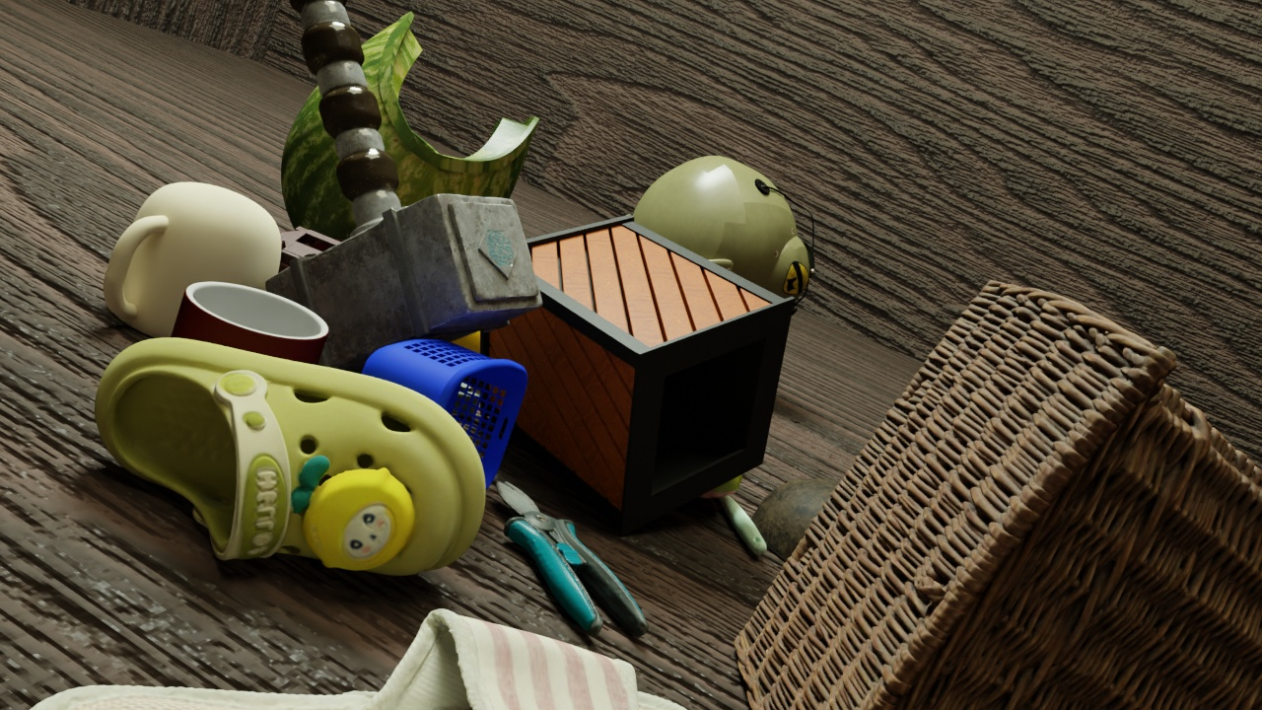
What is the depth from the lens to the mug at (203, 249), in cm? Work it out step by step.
Opposite edges: (109, 261), (280, 261)
Actual span parallel to the image plane ≈ 11.8 cm
Apparent span = 280 - 109 = 171 px
Focal length ≈ 900 px
Distance = focal length × actual span / apparent span = 900 × 11.8 / 171 = 62.1 cm
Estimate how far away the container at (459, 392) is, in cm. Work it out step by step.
Opposite edges: (371, 354), (498, 472)
Actual span parallel to the image plane ≈ 10.1 cm
Apparent span = √((498 - 371)² + (472 - 354)²) = 173 px
Distance = focal length × actual span / apparent span = 900 × 10.1 / 173 = 52.5 cm
